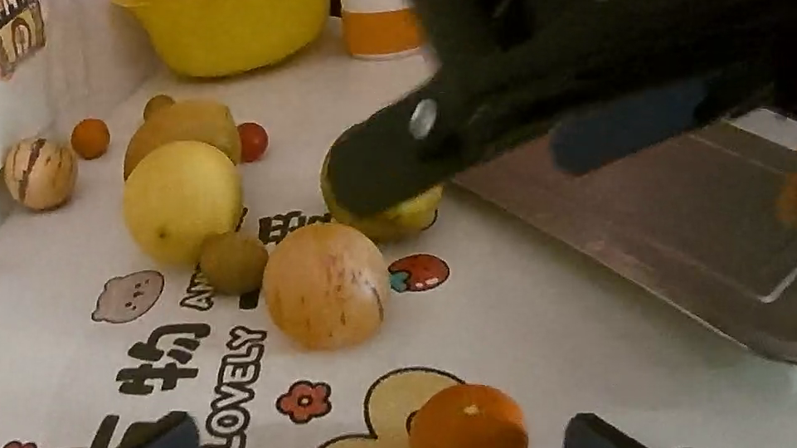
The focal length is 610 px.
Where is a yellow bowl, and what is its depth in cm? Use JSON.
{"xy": [240, 26], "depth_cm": 47.6}
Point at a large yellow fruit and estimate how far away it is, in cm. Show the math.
Pixel: (184, 194)
Opposite edges: (136, 241), (228, 158)
Span in pixels = sqrt((228 - 136)^2 + (241 - 158)^2) = 124 px
True span ≈ 5.5 cm
Depth = focal length * true span / span in pixels = 610 * 5.5 / 124 = 27.1 cm
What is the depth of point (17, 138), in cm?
34.8
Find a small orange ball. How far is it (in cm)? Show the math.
Pixel: (469, 438)
Opposite edges: (410, 443), (527, 443)
Span in pixels = 527 - 410 = 117 px
True span ≈ 3.2 cm
Depth = focal length * true span / span in pixels = 610 * 3.2 / 117 = 16.7 cm
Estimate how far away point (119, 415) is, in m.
0.20
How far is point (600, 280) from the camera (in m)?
0.24
